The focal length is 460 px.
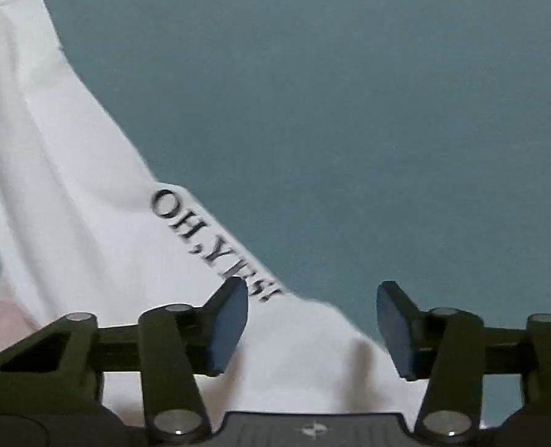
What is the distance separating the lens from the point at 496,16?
0.369 meters

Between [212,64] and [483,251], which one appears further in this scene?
[212,64]

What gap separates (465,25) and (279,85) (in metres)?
0.197

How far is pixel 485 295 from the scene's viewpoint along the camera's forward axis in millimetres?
214

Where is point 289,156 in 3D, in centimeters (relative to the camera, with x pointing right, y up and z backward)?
(0.8, 3.8, -25.8)

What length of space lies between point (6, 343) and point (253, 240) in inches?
5.33

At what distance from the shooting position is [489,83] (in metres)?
0.309

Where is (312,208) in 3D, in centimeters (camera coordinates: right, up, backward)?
(1.9, 0.8, -23.9)

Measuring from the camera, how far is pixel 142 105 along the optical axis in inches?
10.80

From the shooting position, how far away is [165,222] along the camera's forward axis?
22.7 centimetres

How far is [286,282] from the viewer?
0.215m

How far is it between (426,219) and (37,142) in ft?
0.764

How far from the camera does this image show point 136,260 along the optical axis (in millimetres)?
215

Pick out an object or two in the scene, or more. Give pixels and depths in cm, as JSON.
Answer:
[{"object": "sleeve", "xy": [35, 143], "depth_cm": 24.8}]

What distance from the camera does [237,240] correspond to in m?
0.226

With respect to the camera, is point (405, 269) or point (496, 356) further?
point (405, 269)

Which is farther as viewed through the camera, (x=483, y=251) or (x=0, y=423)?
(x=483, y=251)

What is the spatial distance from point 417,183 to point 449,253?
47 mm
